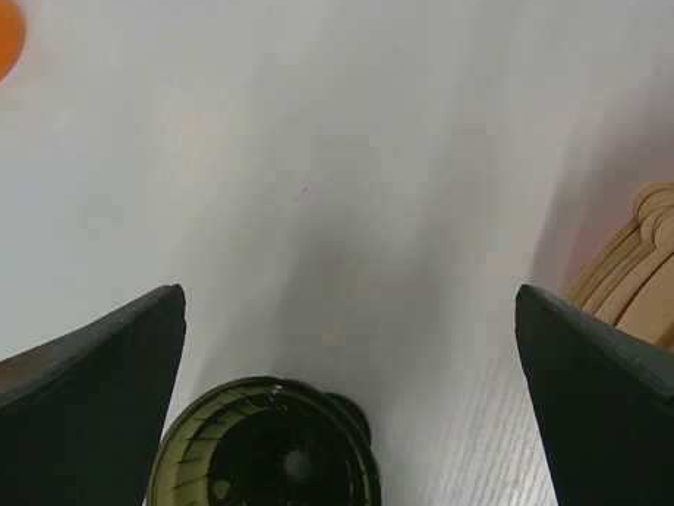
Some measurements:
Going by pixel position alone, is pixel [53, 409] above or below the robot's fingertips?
below
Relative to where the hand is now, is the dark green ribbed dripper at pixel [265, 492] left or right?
left
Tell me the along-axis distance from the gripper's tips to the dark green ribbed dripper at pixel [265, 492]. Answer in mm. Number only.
5
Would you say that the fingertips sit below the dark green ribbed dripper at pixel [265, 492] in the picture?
no
